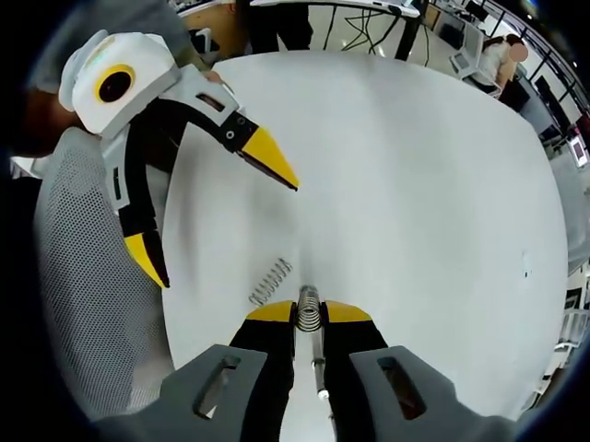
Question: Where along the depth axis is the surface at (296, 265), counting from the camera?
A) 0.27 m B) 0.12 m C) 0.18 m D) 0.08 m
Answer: C)

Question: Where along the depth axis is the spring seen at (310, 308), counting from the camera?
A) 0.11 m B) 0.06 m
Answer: A)

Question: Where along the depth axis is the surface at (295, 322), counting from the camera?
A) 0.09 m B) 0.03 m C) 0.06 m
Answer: A)

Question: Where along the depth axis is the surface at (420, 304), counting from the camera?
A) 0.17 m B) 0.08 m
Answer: A)

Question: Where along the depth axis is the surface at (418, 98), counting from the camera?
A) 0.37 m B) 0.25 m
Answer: B)

